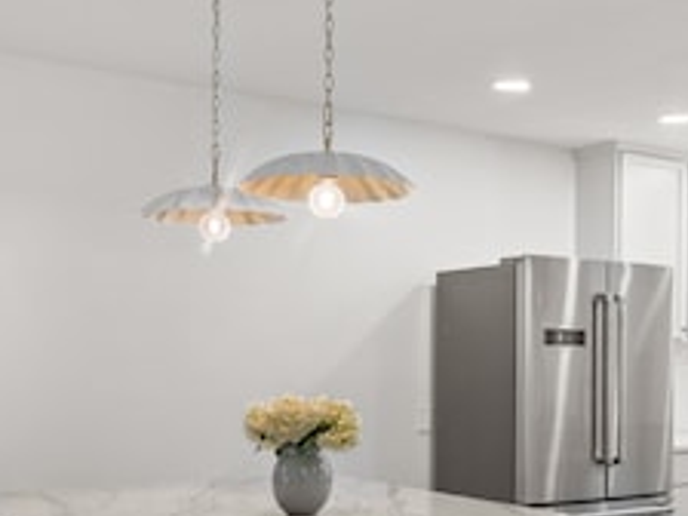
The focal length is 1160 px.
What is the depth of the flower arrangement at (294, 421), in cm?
289.6
